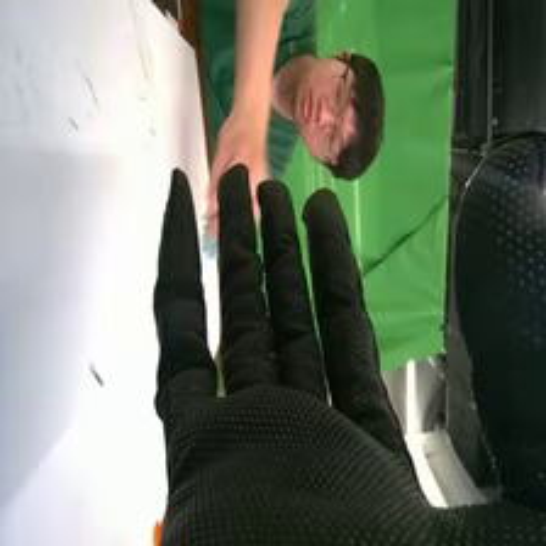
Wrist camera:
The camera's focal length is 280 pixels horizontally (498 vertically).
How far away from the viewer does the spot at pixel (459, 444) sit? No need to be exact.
280 cm

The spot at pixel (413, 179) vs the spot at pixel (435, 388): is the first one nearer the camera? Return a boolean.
True

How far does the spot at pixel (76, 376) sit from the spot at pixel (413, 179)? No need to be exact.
151 cm

